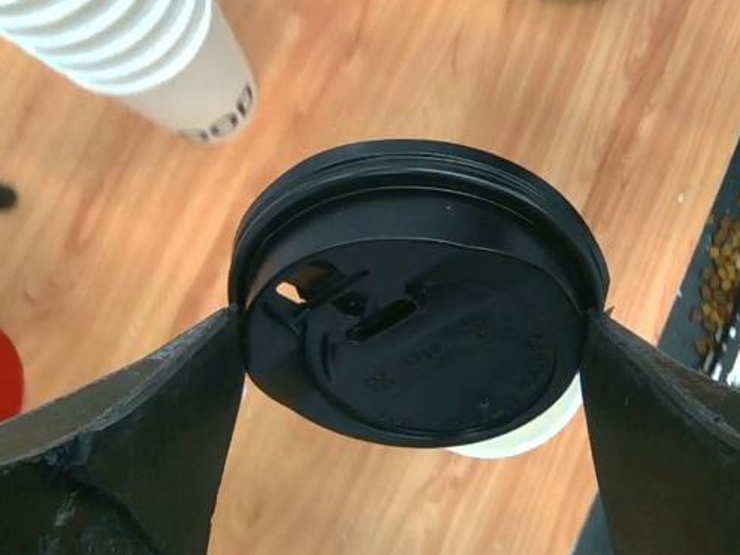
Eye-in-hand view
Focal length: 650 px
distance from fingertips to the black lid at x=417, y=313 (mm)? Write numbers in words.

sixteen millimetres

